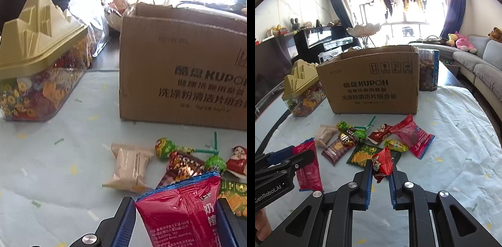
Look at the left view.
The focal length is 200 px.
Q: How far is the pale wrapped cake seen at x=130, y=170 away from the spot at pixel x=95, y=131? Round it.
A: Approximately 10 cm.
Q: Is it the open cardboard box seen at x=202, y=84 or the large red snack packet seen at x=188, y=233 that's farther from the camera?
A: Probably the open cardboard box.
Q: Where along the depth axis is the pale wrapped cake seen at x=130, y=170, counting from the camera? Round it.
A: Somewhere near 19 cm.
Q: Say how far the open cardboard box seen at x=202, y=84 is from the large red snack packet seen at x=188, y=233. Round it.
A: approx 19 cm
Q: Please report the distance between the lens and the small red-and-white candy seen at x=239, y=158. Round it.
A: Maybe 21 cm.
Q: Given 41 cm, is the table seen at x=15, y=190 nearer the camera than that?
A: Yes
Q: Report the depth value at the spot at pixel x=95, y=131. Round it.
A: It's about 28 cm away.
